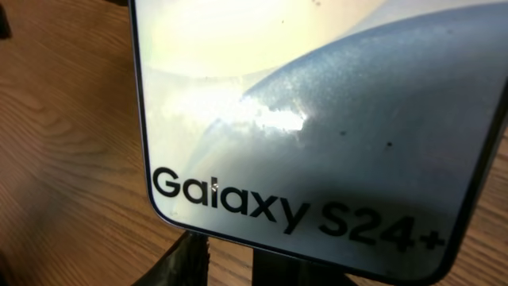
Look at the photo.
Query: Operator question: how far should I jog the arm left/right and up/down to center on the phone at (323, 103)? (in cm) Answer in JSON. Use signs: + is right and up.
Result: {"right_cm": 1.4, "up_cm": 5.7}
